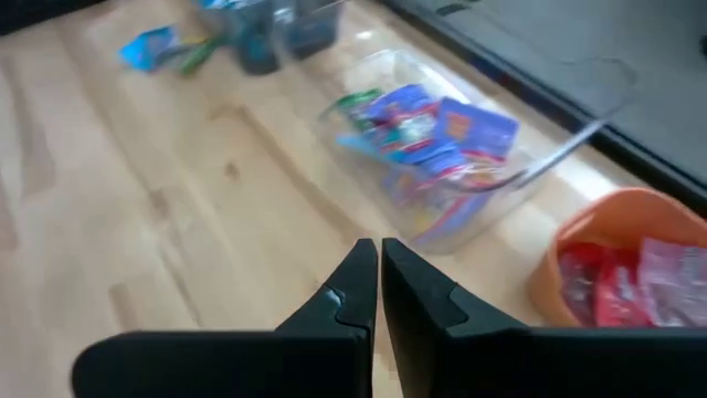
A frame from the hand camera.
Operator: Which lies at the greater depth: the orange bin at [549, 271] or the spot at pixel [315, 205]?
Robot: The spot at pixel [315, 205] is farther.
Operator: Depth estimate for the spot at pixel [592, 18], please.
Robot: It's about 1.778 m away.
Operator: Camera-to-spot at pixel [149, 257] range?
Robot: About 0.281 m from the camera.
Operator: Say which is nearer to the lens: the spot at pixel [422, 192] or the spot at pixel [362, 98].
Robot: The spot at pixel [422, 192], by the look of it.
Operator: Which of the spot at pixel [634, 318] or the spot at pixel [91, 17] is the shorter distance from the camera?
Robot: The spot at pixel [634, 318], by the look of it.
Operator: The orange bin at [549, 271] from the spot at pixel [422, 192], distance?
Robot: Approximately 0.106 m.
